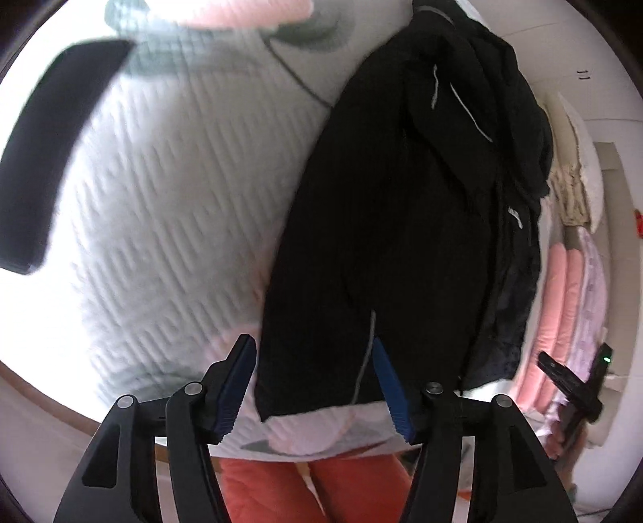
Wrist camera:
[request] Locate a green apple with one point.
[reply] no green apple visible
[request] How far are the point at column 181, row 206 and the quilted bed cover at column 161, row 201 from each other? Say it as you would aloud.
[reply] one centimetre
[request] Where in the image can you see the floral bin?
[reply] not in frame
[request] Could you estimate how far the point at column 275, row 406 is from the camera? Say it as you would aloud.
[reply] fourteen centimetres
